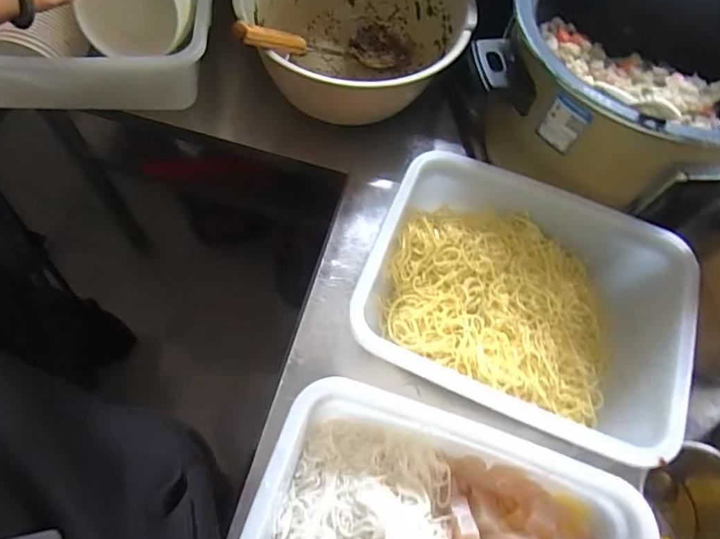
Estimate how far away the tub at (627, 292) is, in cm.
59.1
